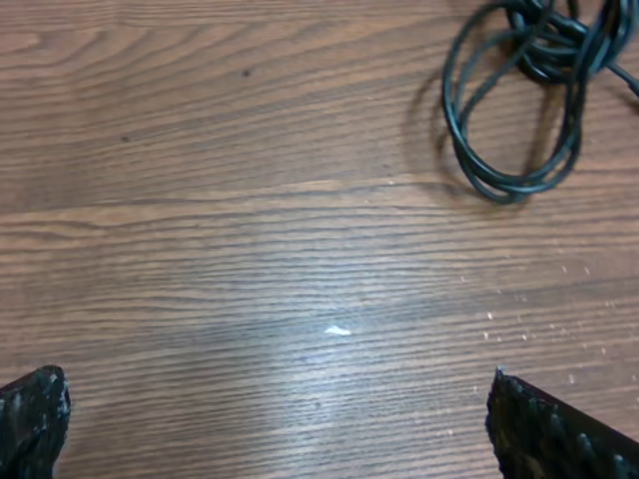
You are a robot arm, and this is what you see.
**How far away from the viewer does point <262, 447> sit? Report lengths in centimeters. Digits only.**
19.2

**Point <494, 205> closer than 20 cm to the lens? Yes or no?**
No.

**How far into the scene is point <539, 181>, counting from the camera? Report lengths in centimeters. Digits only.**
23.9

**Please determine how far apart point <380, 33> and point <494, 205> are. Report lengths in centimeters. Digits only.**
13.6

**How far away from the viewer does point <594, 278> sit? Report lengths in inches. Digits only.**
9.7

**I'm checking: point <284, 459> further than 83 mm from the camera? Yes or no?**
Yes.

